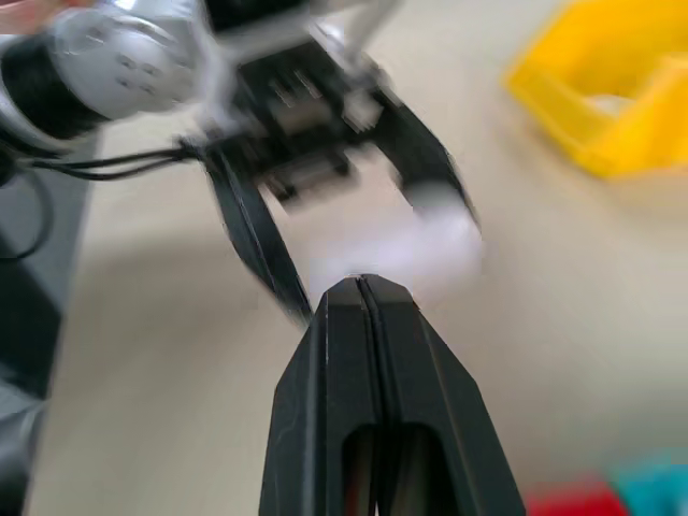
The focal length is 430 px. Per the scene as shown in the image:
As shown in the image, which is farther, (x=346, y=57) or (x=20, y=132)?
(x=20, y=132)

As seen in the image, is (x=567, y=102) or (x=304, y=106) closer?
(x=304, y=106)

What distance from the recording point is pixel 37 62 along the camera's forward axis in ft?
0.749

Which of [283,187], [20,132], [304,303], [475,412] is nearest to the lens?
[475,412]

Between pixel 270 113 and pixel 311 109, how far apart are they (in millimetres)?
15

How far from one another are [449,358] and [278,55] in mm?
130

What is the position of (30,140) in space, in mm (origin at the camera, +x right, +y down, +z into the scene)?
(-188, -72, 255)

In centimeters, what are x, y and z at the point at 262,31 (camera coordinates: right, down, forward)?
(-2.8, -8.3, 15.4)

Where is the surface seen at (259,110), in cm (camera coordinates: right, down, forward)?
(-2.8, -5.2, 14.9)

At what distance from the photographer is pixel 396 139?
167 millimetres

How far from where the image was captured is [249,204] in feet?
0.457

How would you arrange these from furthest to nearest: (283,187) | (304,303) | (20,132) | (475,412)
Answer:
(20,132) → (283,187) → (304,303) → (475,412)

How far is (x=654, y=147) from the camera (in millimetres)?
261

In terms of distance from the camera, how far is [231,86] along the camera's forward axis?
154 millimetres

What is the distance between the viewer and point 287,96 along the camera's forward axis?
0.150 meters

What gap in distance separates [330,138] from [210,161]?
46 millimetres

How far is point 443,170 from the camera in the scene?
0.154 metres

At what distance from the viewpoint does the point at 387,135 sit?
0.169m

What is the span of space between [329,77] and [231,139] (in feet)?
0.139

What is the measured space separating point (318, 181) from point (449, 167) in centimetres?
5.3

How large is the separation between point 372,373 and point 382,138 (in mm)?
126

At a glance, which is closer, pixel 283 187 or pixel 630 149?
pixel 283 187

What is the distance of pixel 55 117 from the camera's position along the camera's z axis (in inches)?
9.65
